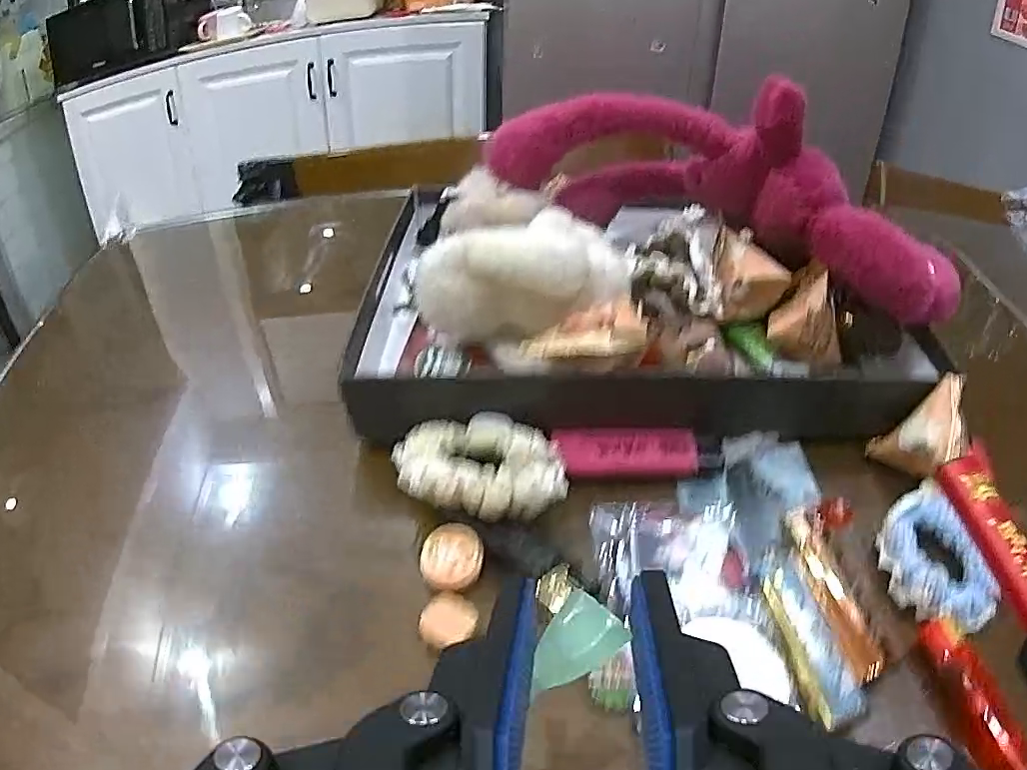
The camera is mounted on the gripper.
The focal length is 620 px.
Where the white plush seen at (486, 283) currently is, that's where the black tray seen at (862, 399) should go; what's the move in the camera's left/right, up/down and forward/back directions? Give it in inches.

left by 7, then up by 2, then back by 0

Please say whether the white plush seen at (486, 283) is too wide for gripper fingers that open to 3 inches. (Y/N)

N

